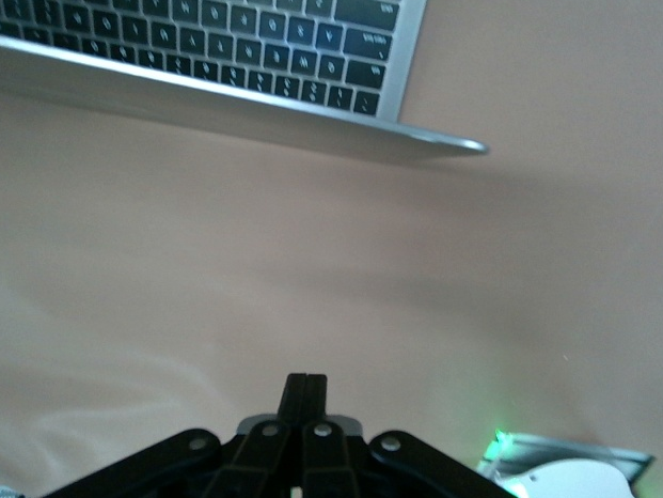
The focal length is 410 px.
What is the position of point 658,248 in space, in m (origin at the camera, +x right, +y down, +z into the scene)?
(0.282, 0.000, 0.350)

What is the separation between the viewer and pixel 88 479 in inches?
3.83

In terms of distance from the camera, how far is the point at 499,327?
1.296ft

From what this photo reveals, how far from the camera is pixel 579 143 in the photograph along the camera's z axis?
12.16 inches

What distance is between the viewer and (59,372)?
43.9cm

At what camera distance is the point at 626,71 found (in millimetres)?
284

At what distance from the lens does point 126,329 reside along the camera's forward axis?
408 millimetres

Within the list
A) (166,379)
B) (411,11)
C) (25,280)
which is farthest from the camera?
(166,379)

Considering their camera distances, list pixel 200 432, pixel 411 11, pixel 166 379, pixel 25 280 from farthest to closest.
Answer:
pixel 166 379, pixel 25 280, pixel 411 11, pixel 200 432

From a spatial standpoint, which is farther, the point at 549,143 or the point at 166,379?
the point at 166,379

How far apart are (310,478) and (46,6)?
1.072ft

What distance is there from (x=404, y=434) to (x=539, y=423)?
435 millimetres

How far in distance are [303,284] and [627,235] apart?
0.28m

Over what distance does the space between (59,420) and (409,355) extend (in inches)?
16.13

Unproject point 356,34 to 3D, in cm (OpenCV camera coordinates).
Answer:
(1.6, -14.1, 27.0)

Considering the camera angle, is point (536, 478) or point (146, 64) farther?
point (536, 478)

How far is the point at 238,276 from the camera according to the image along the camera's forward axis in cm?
37.4

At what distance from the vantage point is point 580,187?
0.33 metres

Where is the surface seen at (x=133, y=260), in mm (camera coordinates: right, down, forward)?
(-176, 10, 369)

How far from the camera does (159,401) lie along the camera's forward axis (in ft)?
1.50

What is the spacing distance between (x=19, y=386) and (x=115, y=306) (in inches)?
6.94

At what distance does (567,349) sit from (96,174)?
460 mm

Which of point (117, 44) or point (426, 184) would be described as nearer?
point (117, 44)
